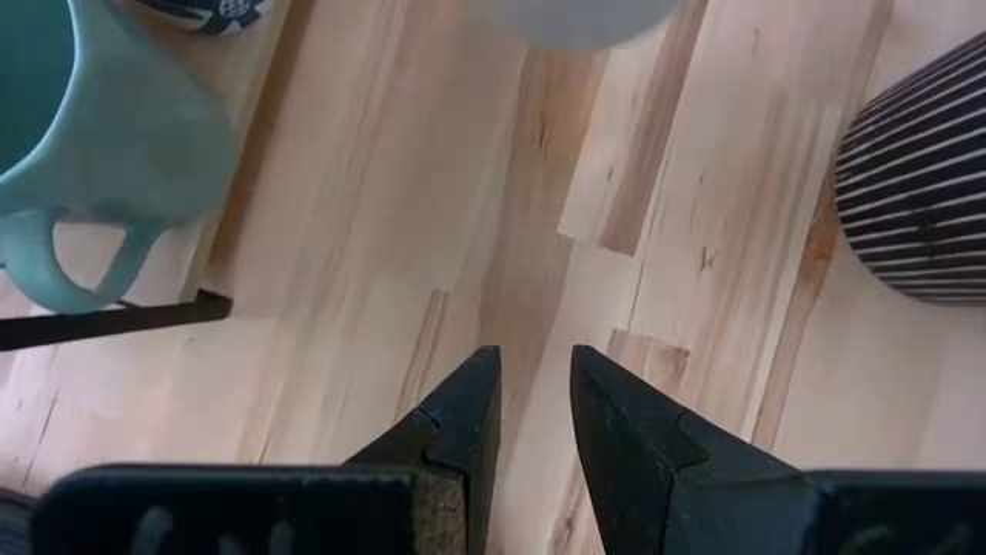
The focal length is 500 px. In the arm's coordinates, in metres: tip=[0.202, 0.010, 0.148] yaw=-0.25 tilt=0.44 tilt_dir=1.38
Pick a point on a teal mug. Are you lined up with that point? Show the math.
Teal mug: pixel (117, 141)
Spot straight below the gripper: (524, 343)
Gap right in the image ≈ -0.130 m
Gap up in the image ≈ 0.068 m
Image right, in the arm's axes = (cos(yaw), sin(yaw)) = (cos(-0.25), sin(-0.25)) = (0.969, -0.247)
Image up, in the arm's axes = (-sin(yaw), cos(yaw)) = (0.247, 0.969)
Move = gap right × image right + gap up × image up = -0.130 × (0.969, -0.247) + 0.068 × (0.247, 0.969) = (-0.109, 0.098) m
Goal = tip + move = (0.202, 0.010) + (-0.109, 0.098) = (0.093, 0.108) m
Length of the move = √((-0.109)² + 0.098²) = 0.147 m
Lined up (within 0.02 m)? 0.147 ≥ 0.02, so no
